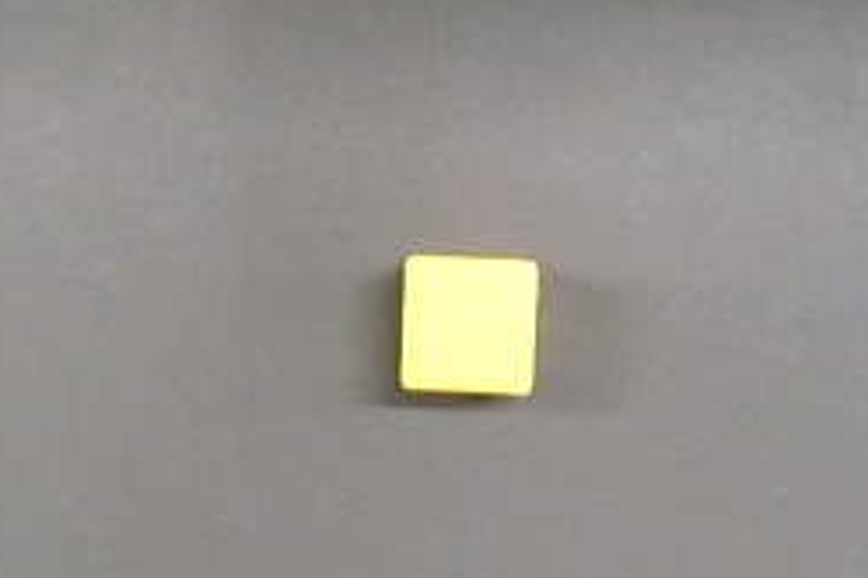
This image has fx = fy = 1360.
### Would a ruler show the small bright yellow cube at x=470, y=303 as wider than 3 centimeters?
Yes.

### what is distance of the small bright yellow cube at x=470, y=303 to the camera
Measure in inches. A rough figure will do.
The small bright yellow cube at x=470, y=303 has a depth from the camera of 20 inches.

